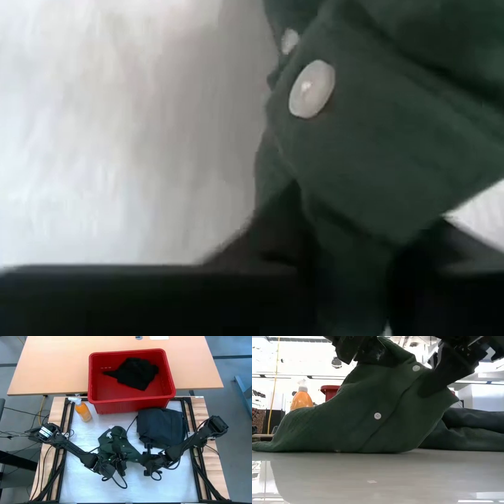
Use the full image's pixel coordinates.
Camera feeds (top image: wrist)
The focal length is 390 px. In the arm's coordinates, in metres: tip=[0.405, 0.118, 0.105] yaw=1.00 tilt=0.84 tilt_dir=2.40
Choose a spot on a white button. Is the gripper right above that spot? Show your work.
White button: pixel (311, 91)
Spot straight below the gripper: (336, 186)
Gap right in the picture ≈ -0.014 m
Gap up in the picture ≈ 0.010 m
Picture right, in the arm's axes = (cos(yaw), sin(yaw)) = (cos(1.00), sin(1.00)) = (0.540, 0.841)
Picture up, in the arm's axes = (-sin(yaw), cos(yaw)) = (-0.841, 0.540)
Move = gap right × picture right + gap up × picture up = -0.014 × (0.540, 0.841) + 0.010 × (-0.841, 0.540) = (-0.016, -0.006) m
New position = tip + move = (0.405, 0.118) + (-0.016, -0.006) = (0.389, 0.112) m
Distance to move = √((-0.016)² + (-0.006)²) = 0.017 m
Lined up (within 0.02 m)? 0.017 < 0.02, so yes
